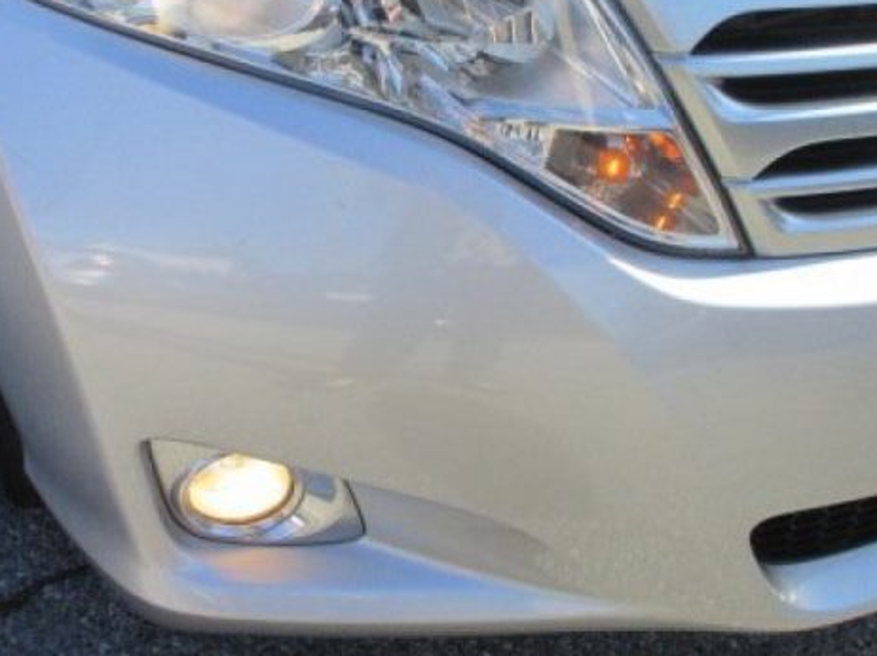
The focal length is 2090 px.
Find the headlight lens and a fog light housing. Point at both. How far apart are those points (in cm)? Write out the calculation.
Headlight lens: at (348, 8), depth ≈ 157.0 cm
Fog light housing: at (253, 497), depth ≈ 170.2 cm
Gap in the image plane ≈ 38.8 cm
Depth gap = 170.2 − 157.0 = 13.2 cm
Distance = √(gap in the image plane² + depth gap²) = √(38.8² + 13.2²) = 41.0 cm
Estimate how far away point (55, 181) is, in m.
1.563
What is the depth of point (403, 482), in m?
1.621
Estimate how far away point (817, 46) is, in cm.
156.6
